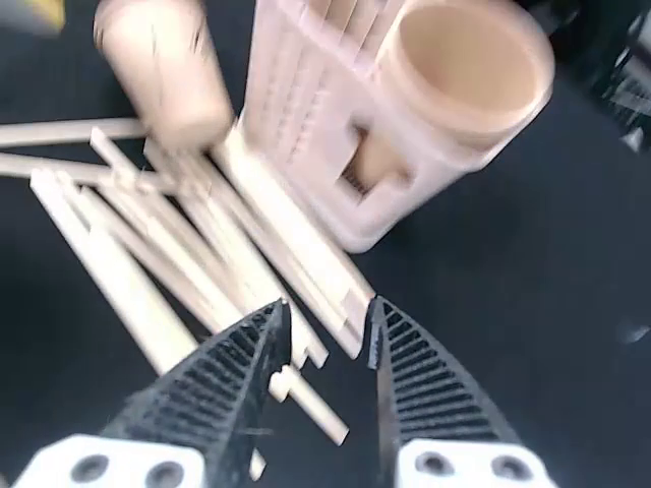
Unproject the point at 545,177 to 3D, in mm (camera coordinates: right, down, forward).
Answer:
(195, -52, 401)

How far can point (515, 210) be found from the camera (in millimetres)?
386

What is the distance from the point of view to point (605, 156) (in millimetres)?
423

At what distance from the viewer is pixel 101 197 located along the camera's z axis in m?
0.307

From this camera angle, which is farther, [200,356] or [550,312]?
[550,312]

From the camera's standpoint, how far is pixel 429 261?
0.355m

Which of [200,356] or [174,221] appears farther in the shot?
[174,221]

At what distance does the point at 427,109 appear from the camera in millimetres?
209

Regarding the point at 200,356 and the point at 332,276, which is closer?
the point at 200,356

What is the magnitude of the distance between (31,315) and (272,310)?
0.226 m

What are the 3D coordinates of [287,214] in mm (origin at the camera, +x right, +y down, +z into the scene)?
(-24, -17, 335)

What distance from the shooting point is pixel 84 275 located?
0.295m

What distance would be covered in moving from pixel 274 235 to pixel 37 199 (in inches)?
6.06

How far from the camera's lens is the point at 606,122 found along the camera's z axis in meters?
0.433

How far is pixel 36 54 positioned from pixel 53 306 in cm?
17.5

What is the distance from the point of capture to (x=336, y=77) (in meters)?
0.233

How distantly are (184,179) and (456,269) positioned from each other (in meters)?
0.214
